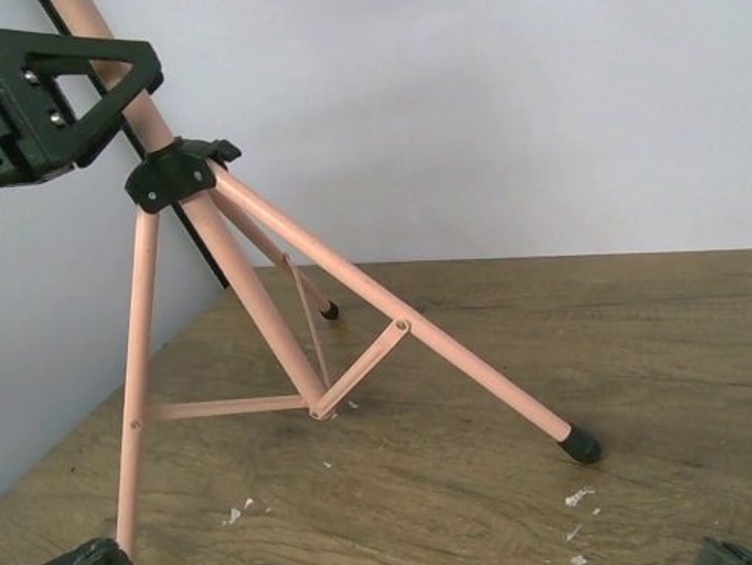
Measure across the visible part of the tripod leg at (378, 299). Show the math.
Actual size ≈ 29.8 cm
Endpoints: (218, 184), (597, 457)
Size in the image = √((597 − 218)² + (457 − 184)²) = 467 px
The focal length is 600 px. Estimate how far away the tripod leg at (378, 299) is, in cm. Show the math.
Distance from the camera = focal length × actual size / size in the image = 600 × 29.8 / 467 = 38.3 cm
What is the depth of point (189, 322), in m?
0.92
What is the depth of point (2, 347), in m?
0.71
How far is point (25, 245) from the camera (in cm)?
72.5
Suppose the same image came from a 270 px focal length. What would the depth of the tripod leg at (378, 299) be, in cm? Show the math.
Distance from the camera = focal length × actual size / size in the image = 270 × 29.8 / 467 = 17.2 cm
